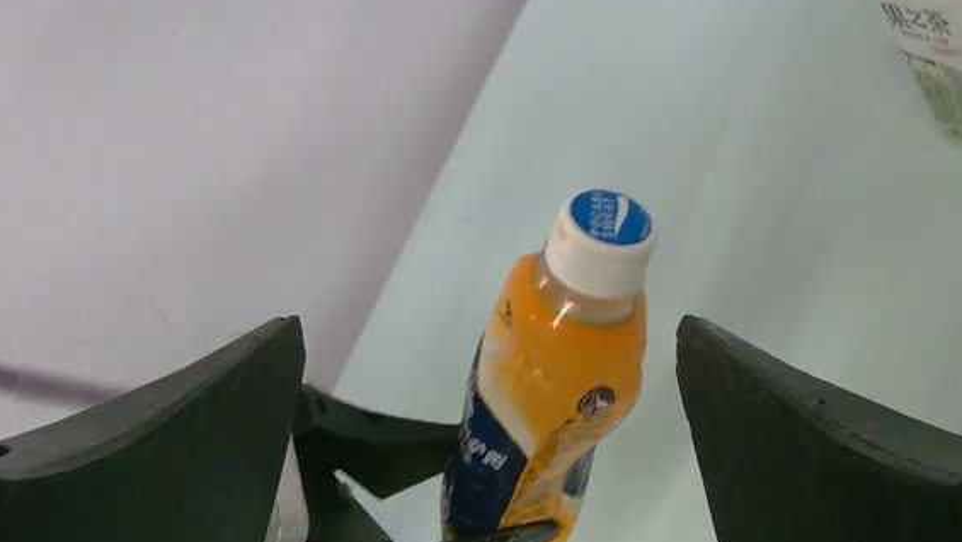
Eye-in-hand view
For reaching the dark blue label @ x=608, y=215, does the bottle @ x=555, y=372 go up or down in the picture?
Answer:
up
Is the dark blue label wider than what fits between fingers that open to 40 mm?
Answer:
No
